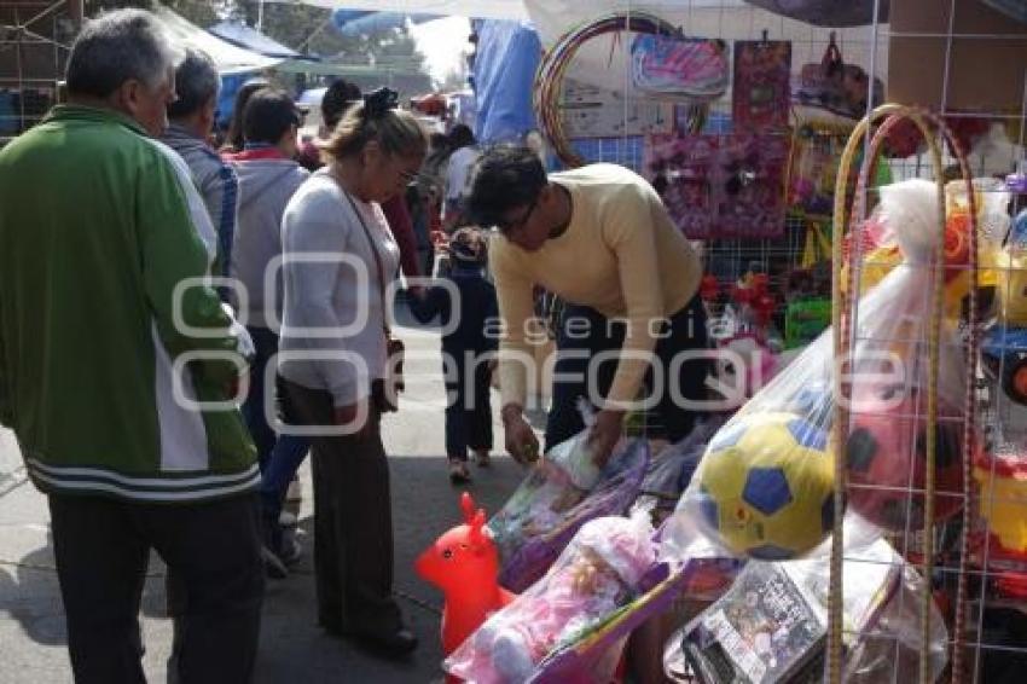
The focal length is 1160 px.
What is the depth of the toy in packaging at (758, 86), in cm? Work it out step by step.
Edge pixels: (763, 40), (761, 133)
Actual span ≈ 39.2 cm
Span in pixels = √((763 - 761)² + (133 - 40)²) = 93 px
Distance = focal length · actual span / span in pixels = 1160 · 39.2 / 93 = 488.9 cm
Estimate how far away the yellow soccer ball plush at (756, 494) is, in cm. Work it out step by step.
Edge pixels: (764, 411), (764, 559)
Actual span ≈ 30.3 cm
Span in pixels = 559 - 411 = 148 px
Distance = focal length · actual span / span in pixels = 1160 · 30.3 / 148 = 237.5 cm
